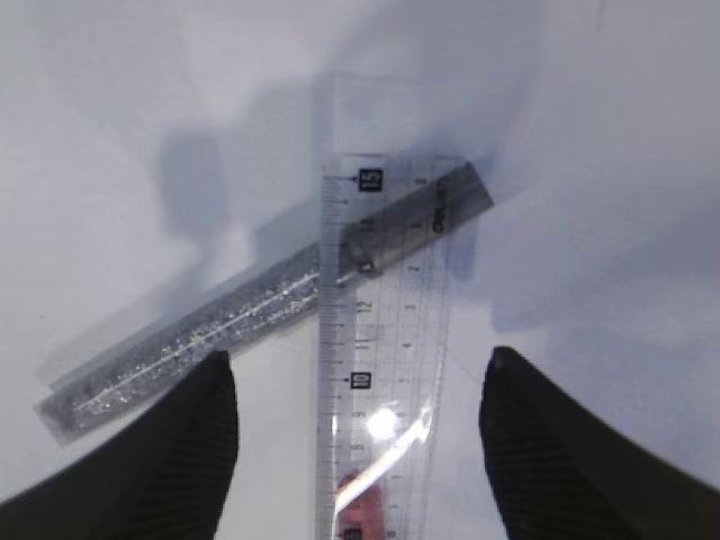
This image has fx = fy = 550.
<question>left/right distance from the fingertips to the silver glitter glue stick at [215, 332]
(in mm) No need to be exact. Count left as positive.</question>
<answer>36</answer>
<question>Forward gap along the gripper's axis between gripper tips and the silver glitter glue stick at [215, 332] in mm? No need to be exact.</question>
<answer>20</answer>
